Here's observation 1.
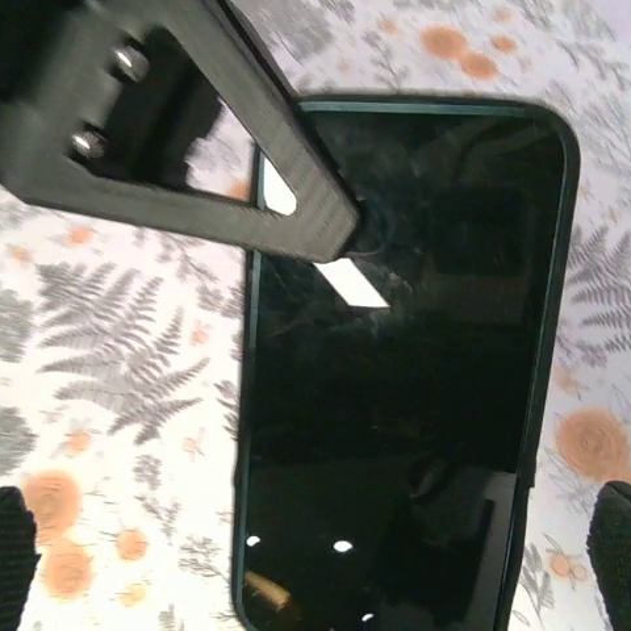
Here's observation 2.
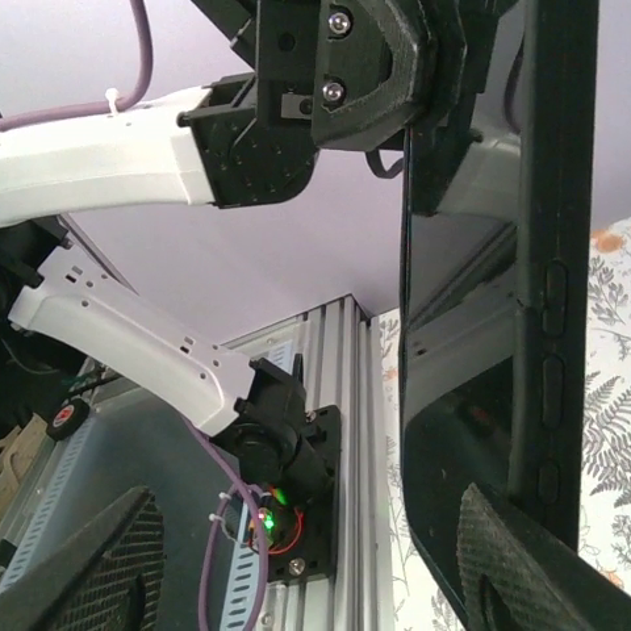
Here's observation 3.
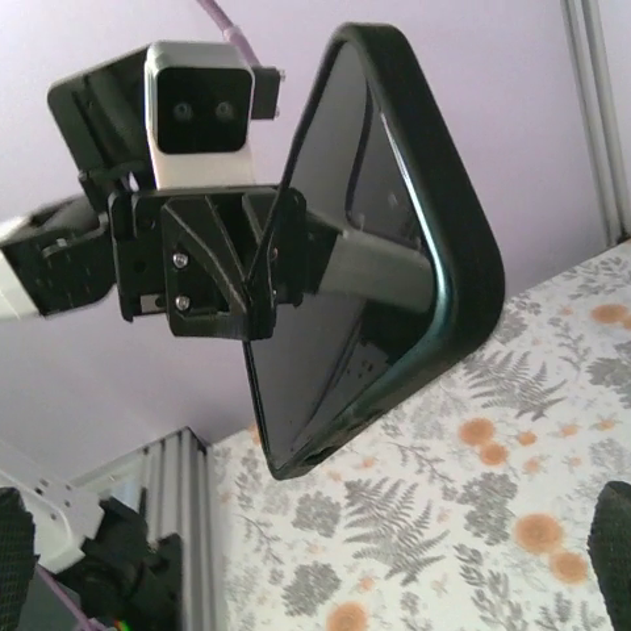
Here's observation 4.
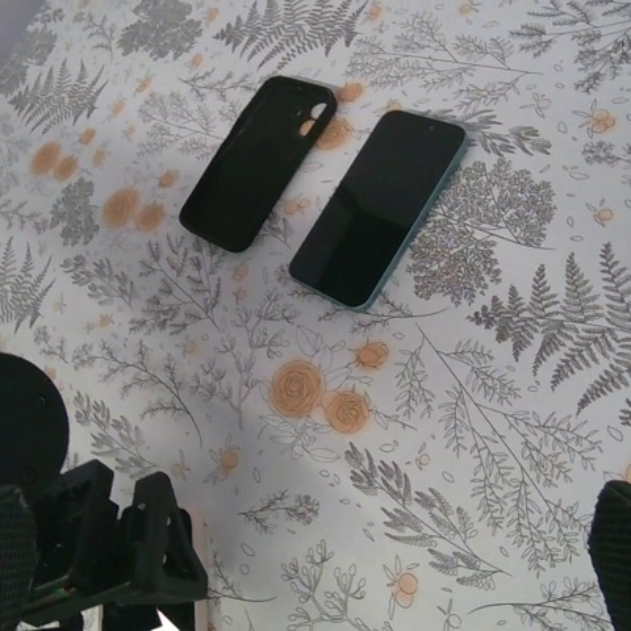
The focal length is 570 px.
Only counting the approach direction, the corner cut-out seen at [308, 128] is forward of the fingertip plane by 402 millimetres.
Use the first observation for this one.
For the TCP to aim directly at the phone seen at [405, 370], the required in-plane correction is 21 millimetres to the right and 2 millimetres up.
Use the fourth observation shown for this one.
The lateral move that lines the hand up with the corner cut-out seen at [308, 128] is 11 millimetres to the left.
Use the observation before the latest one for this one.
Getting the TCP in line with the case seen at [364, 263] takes 10 millimetres to the right and 29 millimetres up.
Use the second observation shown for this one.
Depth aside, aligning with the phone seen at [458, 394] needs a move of 28 millimetres to the right and 9 millimetres up.
